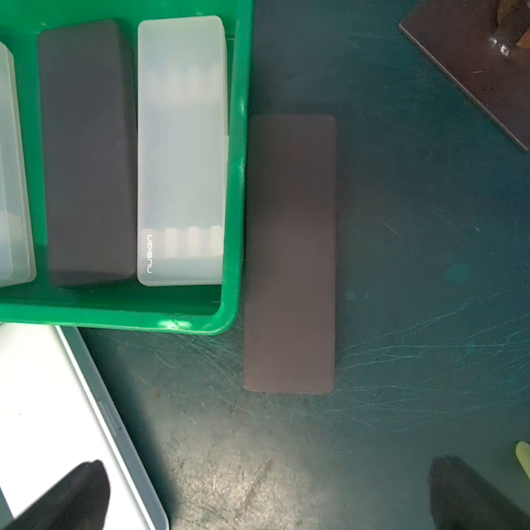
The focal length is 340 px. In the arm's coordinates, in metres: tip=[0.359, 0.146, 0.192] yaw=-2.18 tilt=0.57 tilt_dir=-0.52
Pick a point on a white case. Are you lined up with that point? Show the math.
White case: at (25, 373)
Spot straight below the gripper: (275, 392)
Gap right in the image ≈ -0.187 m
Gap up in the image ≈ 0.010 m
Image right, in the arm's axes = (cos(yaw), sin(yaw)) = (cos(-2.18), sin(-2.18)) = (-0.572, -0.820)
Image up, in the arm's axes = (-sin(yaw), cos(yaw)) = (0.820, -0.572)
Move = gap right * image right + gap up * image up = -0.187 * (-0.572, -0.820) + 0.010 * (0.820, -0.572) = (0.115, 0.148) m
Goal = tip + move = (0.359, 0.146) + (0.115, 0.148) = (0.474, 0.294) m
Length of the move = sqrt(0.115^2 + 0.148^2) = 0.187 m
Lined up (within 0.02 m)? 0.187 >= 0.02, so no
